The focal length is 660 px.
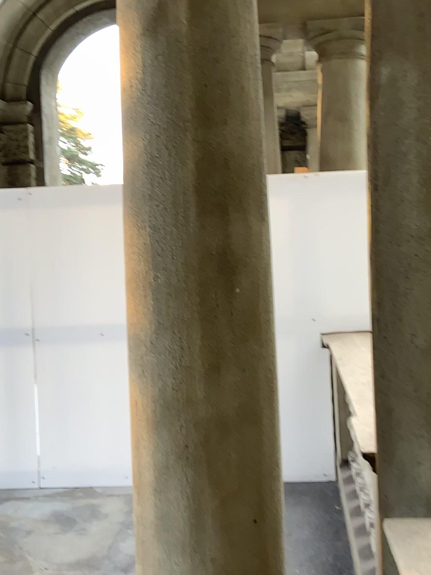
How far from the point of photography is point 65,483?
4660 mm

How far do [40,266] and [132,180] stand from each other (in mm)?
3135

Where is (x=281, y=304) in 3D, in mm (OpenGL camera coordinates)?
(453, -112, -4484)

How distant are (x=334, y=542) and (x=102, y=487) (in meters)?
1.74

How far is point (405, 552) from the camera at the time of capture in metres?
1.39

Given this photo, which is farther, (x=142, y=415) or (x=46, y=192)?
(x=46, y=192)

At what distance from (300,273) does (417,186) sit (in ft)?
9.38

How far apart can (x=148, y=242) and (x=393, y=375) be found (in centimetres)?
71

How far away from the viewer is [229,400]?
5.46 feet

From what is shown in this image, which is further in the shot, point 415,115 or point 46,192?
point 46,192

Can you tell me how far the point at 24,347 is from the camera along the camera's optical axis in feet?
15.5

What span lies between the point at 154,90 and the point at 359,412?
6.19ft

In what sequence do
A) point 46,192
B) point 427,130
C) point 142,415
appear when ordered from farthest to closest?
point 46,192 → point 142,415 → point 427,130

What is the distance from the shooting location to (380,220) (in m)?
1.65

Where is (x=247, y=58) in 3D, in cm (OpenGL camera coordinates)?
(8, 60, -169)

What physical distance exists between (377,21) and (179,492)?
4.22 feet

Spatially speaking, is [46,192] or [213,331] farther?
[46,192]

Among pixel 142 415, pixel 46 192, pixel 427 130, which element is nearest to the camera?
pixel 427 130

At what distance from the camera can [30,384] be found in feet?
15.5

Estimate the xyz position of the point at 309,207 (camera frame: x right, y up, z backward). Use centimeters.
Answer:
(64, 54, -441)

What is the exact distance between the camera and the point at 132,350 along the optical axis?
1704mm

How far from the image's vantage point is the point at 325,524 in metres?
3.83

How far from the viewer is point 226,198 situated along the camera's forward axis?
165 centimetres
